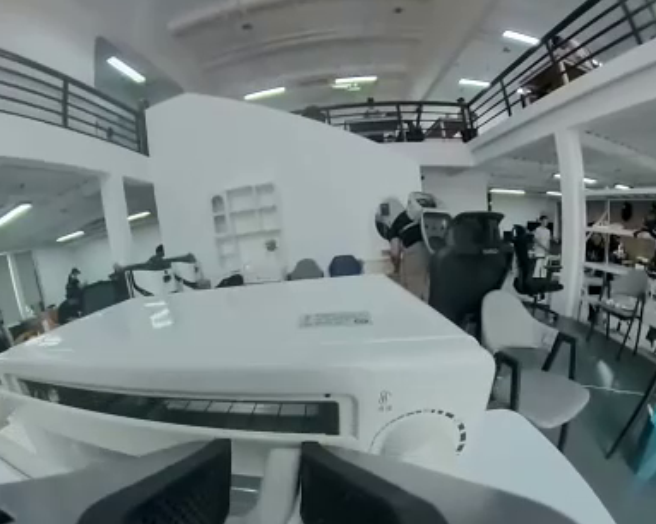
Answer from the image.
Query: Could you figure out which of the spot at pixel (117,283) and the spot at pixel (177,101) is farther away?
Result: spot at pixel (177,101)
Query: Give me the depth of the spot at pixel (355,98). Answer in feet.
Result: 26.9
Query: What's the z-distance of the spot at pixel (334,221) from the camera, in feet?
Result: 12.2
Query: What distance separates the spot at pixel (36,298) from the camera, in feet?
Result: 13.8
